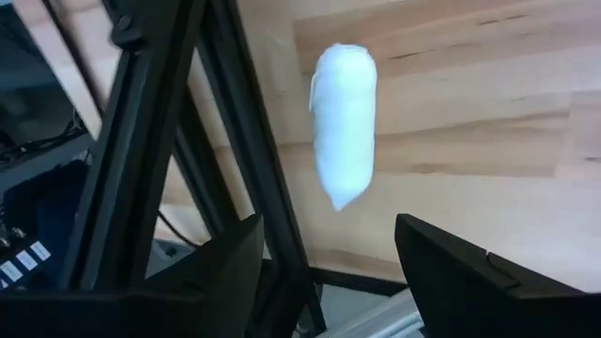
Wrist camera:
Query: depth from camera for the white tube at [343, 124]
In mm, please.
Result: 142 mm
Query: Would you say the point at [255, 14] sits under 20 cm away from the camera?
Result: yes
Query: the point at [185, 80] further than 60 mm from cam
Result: yes
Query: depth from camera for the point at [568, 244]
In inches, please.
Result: 6.3 in
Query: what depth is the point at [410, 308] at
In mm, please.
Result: 214 mm
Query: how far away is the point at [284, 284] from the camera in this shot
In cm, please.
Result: 24.5 cm
